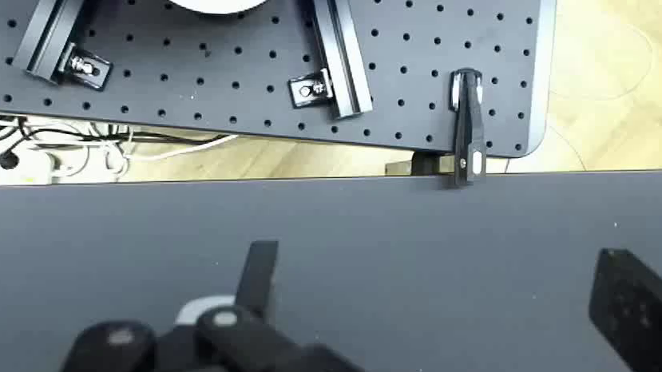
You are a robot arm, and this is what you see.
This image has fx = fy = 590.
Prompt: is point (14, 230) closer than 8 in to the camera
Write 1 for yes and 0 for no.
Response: 0

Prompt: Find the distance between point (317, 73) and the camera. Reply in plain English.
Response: The estimated depth of point (317, 73) from the camera is 21.1 in.

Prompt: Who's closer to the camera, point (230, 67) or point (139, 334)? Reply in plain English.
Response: From the camera's viewpoint, the closer of point (230, 67) and point (139, 334) is point (139, 334).

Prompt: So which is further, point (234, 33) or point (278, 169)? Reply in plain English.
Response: Comparing point (234, 33) with point (278, 169), the object at greater depth is point (278, 169).

